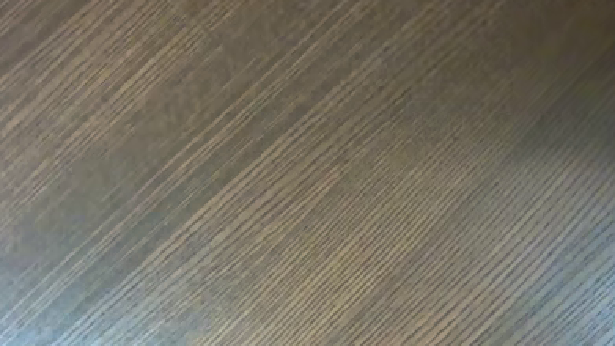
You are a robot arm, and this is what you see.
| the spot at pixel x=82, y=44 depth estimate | 0.263 m |
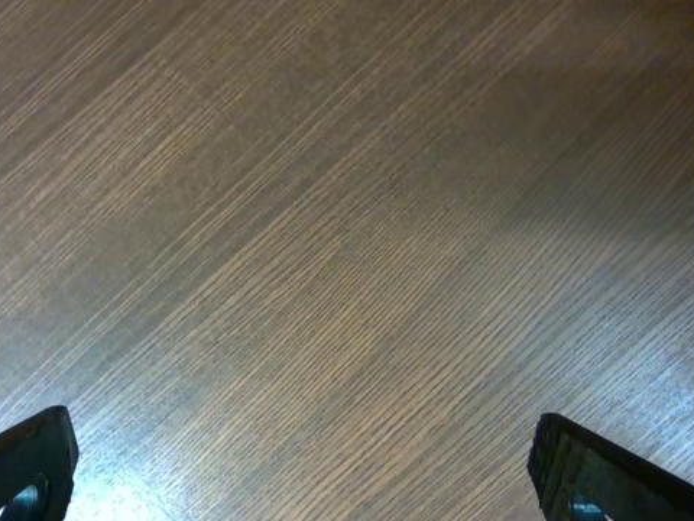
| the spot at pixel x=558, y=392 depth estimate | 0.248 m |
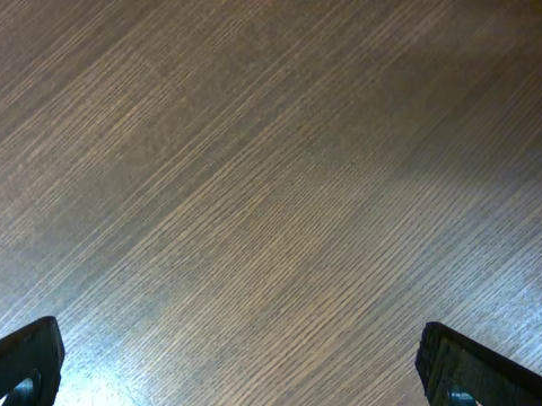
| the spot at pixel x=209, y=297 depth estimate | 0.245 m |
